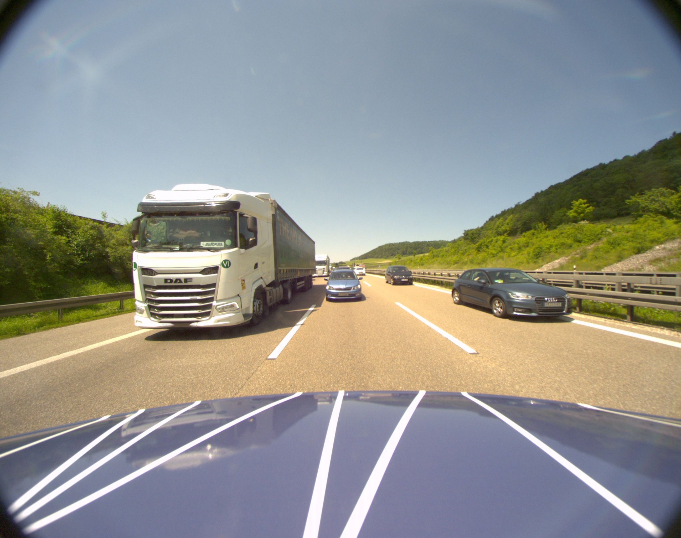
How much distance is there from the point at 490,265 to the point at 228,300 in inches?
2181

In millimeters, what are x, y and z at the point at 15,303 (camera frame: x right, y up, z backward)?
(-11924, -1160, -8742)

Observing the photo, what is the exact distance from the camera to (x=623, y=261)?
27.2 m

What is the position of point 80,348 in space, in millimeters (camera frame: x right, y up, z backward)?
(-5926, -1736, -5427)

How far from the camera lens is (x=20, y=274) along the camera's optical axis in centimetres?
851

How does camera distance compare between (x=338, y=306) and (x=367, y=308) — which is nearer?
(x=367, y=308)

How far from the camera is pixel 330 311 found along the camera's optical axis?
29.9 ft

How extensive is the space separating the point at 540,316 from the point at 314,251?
1675 cm

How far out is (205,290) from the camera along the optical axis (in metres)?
5.16

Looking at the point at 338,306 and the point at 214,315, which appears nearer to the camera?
the point at 214,315

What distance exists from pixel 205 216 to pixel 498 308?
7.84 meters

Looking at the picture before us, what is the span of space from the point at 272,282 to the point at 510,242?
5959cm

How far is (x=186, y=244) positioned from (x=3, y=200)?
33.0ft

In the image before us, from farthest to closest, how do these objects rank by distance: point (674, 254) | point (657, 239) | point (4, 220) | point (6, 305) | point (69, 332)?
point (657, 239) > point (674, 254) > point (6, 305) > point (4, 220) > point (69, 332)

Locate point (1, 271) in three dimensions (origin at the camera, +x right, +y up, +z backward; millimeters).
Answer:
(-11153, 12, -7835)

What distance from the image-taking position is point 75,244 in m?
11.8

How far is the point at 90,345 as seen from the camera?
560cm

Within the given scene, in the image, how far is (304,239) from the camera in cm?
1546

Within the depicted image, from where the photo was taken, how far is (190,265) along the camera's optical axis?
514cm

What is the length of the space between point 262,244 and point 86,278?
11779 mm

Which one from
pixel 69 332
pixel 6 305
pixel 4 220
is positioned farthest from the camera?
pixel 6 305

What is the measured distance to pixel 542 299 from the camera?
249 inches

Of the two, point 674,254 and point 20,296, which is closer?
point 20,296
